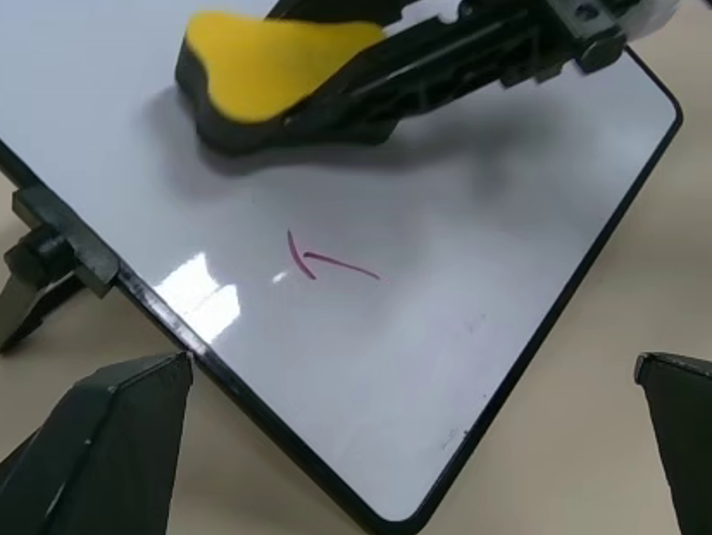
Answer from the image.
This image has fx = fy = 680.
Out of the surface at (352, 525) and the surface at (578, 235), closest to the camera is the surface at (352, 525).
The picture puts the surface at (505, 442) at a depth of twenty-one centimetres.
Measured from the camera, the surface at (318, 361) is eighteen centimetres away.
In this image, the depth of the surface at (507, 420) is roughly twenty-two centimetres.
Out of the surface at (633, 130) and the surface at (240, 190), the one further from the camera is the surface at (633, 130).
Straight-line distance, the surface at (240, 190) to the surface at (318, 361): five centimetres.
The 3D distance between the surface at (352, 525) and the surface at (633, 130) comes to twenty-one centimetres.
